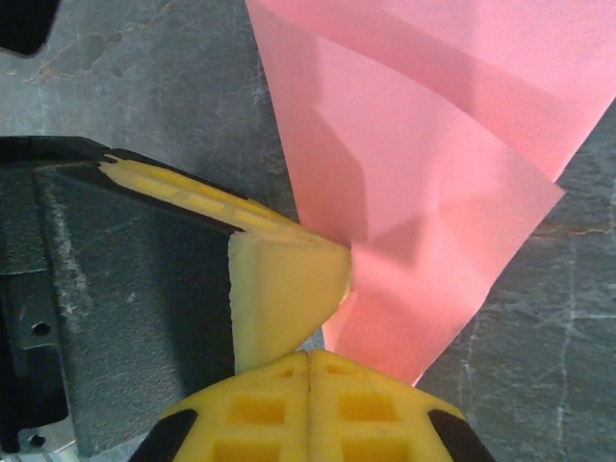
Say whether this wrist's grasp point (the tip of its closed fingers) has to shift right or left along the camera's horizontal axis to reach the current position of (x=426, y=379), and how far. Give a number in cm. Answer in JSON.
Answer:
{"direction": "right", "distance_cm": 2.9}

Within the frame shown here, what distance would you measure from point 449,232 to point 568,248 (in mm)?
24

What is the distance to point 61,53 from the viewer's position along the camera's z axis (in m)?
0.19

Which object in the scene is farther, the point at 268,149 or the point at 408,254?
the point at 268,149

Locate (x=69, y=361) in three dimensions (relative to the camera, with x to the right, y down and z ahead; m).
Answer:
(-0.045, 0.025, 0.070)

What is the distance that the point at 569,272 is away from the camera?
0.08m

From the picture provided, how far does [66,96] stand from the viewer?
18.6 centimetres

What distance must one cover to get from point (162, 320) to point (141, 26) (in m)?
0.13

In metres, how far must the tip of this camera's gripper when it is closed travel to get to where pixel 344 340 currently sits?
0.01

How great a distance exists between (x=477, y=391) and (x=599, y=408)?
0.02m

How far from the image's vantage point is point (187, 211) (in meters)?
0.07

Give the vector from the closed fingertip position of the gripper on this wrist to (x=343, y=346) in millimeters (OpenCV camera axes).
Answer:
(8, -2, 11)

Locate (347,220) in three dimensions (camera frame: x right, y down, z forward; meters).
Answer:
(0.010, -0.002, 0.102)

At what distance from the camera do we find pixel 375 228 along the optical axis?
0.10 m

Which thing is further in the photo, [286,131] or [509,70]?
[286,131]

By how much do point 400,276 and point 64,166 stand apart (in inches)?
2.97

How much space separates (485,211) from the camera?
8.2 centimetres

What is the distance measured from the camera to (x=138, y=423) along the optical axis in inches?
2.94

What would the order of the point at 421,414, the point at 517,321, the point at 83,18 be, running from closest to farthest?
the point at 421,414 < the point at 517,321 < the point at 83,18

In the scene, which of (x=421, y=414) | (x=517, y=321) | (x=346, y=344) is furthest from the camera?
(x=346, y=344)

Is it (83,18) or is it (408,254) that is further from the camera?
(83,18)

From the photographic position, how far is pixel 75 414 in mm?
72

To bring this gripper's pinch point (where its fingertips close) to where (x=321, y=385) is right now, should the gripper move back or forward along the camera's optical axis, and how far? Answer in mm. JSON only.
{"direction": "back", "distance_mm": 22}

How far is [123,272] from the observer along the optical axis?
68mm

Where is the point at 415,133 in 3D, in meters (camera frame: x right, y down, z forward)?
(0.024, -0.022, 0.089)

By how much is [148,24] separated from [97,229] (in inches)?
4.70
